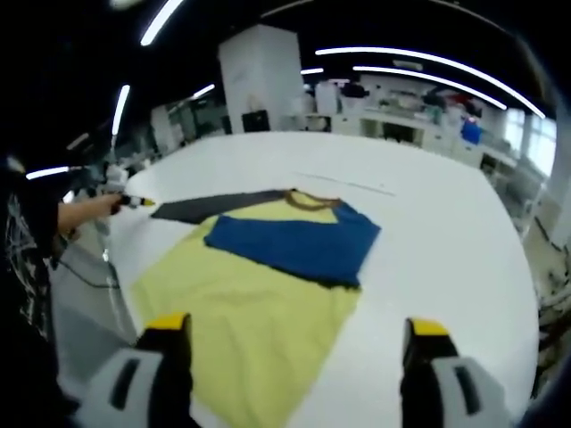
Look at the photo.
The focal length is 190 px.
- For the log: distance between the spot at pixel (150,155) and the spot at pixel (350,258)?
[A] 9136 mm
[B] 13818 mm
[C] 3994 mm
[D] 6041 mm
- [D] 6041 mm
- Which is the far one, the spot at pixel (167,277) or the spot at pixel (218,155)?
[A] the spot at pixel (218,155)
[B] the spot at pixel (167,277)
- [A] the spot at pixel (218,155)
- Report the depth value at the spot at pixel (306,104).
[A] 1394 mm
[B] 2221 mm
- [B] 2221 mm
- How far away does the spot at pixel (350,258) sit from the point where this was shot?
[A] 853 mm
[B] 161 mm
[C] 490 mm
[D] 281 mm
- [D] 281 mm
